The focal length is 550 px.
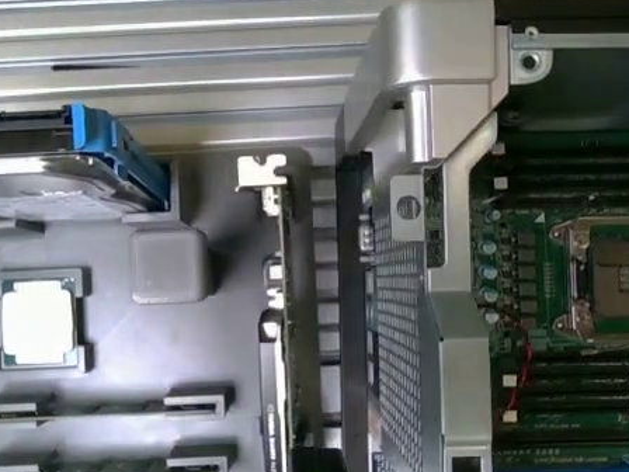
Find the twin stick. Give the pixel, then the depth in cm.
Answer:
(107,461), 32.9 cm

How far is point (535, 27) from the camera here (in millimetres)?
201

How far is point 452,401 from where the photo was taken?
7.37 inches

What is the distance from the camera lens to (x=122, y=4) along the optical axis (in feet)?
1.184

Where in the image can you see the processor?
(40,323)

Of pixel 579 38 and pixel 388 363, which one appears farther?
pixel 388 363

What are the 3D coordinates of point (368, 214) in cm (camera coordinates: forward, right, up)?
(32.8, 3.1, 1.2)

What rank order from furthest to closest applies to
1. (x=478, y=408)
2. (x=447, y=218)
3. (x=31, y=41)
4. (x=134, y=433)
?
(x=31, y=41) → (x=134, y=433) → (x=447, y=218) → (x=478, y=408)

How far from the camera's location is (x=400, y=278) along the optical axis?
0.248m

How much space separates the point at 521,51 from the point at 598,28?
0.028m

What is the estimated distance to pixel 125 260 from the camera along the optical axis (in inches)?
13.29

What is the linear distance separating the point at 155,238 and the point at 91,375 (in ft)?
0.560

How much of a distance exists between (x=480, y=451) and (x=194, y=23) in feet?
1.008

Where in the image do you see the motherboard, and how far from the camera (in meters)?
[614, 379], 0.346 meters

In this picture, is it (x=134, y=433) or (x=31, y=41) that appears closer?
(x=134, y=433)

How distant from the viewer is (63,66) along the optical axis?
1.165ft

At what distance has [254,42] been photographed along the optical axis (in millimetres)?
365

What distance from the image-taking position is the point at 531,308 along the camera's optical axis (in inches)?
13.42

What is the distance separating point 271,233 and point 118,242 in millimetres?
96

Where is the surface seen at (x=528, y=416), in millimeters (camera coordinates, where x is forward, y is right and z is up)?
(341, 130, -110)
